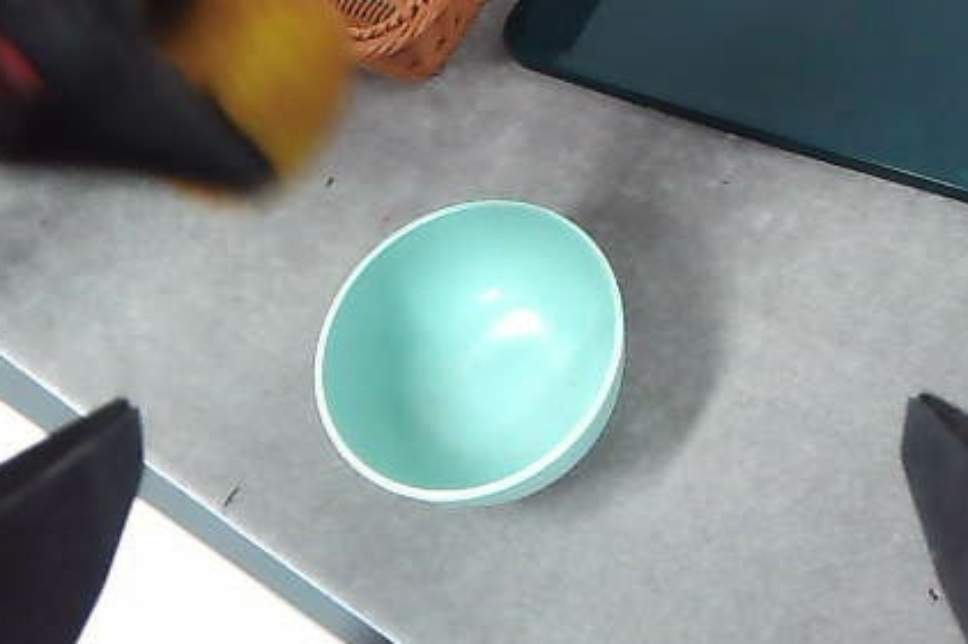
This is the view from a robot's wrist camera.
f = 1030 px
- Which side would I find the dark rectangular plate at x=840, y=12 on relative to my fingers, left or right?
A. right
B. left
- A.
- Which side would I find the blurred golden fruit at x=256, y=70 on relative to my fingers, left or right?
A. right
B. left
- B.
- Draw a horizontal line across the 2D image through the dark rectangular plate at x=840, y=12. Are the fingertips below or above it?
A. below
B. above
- A.
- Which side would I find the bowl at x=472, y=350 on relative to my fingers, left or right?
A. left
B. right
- A.
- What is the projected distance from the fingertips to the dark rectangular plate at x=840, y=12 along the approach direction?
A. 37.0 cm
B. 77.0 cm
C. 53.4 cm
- A.
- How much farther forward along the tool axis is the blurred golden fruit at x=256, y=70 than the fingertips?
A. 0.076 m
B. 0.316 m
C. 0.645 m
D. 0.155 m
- D.
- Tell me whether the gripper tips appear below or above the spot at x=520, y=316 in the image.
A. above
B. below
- B.
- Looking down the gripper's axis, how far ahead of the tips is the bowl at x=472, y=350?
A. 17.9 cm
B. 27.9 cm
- B.
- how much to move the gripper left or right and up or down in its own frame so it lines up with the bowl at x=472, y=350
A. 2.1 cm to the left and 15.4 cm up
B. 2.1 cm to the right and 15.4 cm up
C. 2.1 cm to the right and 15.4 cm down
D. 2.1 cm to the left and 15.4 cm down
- D.
